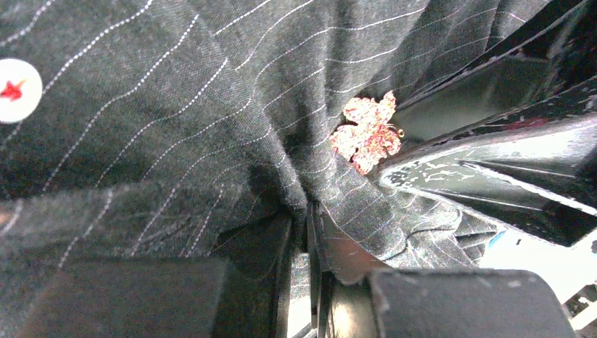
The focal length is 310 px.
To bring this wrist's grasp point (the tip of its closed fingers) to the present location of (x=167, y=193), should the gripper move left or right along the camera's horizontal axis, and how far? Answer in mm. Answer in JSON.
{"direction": "left", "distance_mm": 43}

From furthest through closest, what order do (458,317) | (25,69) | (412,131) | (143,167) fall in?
(412,131) > (143,167) > (25,69) > (458,317)

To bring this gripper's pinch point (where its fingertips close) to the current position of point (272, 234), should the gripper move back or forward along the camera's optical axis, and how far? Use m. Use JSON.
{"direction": "back", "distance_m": 0.048}

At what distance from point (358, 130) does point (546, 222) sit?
0.09 metres

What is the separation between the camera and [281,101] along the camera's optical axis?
0.12 m

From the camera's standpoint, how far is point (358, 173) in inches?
6.25

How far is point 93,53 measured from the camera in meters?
0.07

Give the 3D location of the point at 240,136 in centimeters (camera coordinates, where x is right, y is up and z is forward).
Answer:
(-2.1, 1.1, 10.3)

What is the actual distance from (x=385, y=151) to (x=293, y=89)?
6.5 cm

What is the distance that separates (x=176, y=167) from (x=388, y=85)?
0.370 ft

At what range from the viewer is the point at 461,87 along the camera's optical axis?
5.47 inches

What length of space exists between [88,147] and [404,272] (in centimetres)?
8.2

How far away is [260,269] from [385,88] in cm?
11.8

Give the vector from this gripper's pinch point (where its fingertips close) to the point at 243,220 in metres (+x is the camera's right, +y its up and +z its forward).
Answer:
(-0.023, 0.000, -0.032)

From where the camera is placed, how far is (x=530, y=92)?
13.2 centimetres

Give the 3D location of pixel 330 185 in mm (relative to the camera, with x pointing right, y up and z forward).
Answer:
(12, -7, 138)

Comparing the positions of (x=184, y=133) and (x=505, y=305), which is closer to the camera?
(x=505, y=305)

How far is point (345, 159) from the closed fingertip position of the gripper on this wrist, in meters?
0.03

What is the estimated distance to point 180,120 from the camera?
0.298 ft

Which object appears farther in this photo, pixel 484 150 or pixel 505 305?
pixel 484 150

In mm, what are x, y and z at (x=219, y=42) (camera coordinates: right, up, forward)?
(-26, 39, 93)

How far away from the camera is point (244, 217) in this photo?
11.8 centimetres

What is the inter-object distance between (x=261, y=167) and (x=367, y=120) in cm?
6.3

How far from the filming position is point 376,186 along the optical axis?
16.9 cm

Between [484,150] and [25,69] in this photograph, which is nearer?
[25,69]

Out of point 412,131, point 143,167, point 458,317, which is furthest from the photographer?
point 412,131

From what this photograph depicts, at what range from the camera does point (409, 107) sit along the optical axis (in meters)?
0.15
